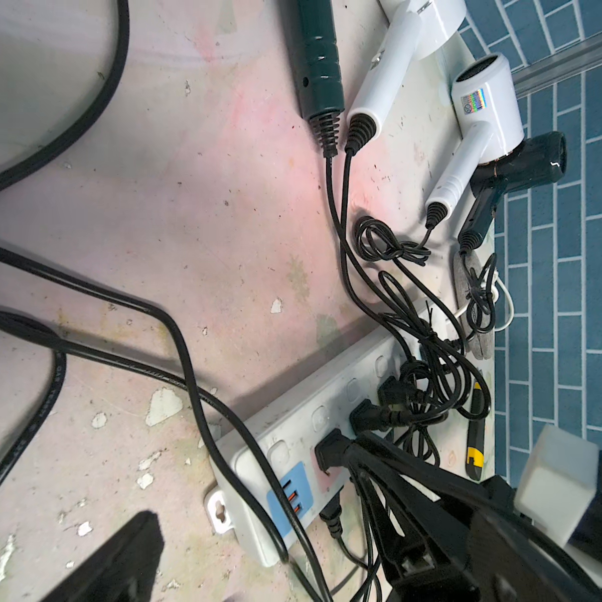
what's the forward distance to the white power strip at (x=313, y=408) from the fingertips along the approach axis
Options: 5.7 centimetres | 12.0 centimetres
12.0 centimetres
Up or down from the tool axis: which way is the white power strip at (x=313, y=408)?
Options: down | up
down
